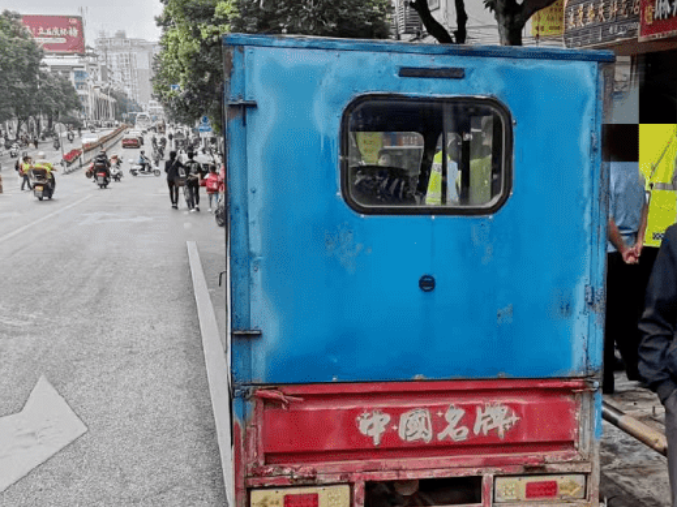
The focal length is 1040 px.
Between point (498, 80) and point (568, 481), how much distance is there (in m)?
1.76

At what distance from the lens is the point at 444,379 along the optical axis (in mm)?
4490

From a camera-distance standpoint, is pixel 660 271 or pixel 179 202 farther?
pixel 179 202

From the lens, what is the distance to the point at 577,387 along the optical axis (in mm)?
4473

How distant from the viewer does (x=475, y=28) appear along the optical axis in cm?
2416

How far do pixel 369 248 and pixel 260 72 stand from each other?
832 millimetres

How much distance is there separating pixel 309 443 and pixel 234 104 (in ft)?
4.68

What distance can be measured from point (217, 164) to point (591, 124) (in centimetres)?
2688

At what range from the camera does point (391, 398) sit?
176 inches

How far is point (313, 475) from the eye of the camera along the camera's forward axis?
4343 mm

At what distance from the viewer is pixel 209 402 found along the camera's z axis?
8268 millimetres

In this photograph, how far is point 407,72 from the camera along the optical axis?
439 cm

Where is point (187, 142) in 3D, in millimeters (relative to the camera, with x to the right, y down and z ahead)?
(-7166, -5259, 52251)

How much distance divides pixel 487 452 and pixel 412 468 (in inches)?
13.7

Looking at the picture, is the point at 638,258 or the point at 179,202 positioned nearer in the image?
the point at 638,258

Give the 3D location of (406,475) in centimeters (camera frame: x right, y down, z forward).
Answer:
(29, 94, 437)

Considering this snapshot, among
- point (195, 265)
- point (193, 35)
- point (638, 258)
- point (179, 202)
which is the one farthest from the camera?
point (179, 202)

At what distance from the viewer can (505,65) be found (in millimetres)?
4414

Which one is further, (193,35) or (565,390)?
(193,35)

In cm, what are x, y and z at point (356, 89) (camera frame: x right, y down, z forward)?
(8, -67, 438)

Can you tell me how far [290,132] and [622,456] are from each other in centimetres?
347

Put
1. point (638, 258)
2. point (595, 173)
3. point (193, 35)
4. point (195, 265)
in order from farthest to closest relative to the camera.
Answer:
point (193, 35)
point (195, 265)
point (638, 258)
point (595, 173)

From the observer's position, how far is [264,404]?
439 centimetres
